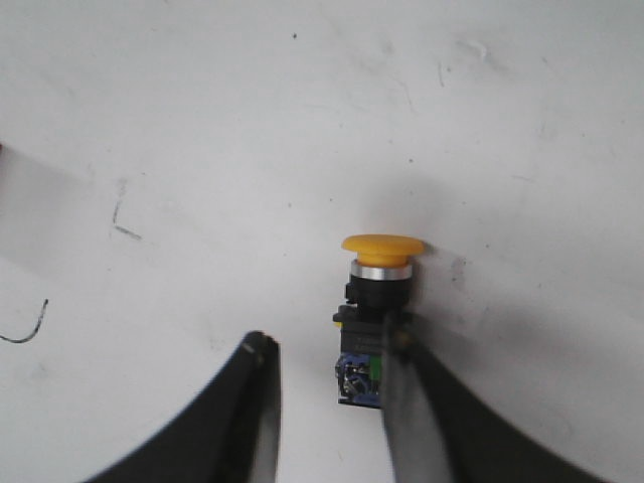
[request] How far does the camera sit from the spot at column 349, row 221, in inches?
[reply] 10.0 in
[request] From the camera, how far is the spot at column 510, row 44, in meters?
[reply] 0.234 m
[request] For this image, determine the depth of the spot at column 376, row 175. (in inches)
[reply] 9.8 in
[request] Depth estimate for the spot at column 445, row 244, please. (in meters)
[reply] 0.245 m
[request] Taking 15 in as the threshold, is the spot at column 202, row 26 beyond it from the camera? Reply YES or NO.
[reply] NO
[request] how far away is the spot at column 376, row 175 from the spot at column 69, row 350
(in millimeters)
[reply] 202 mm
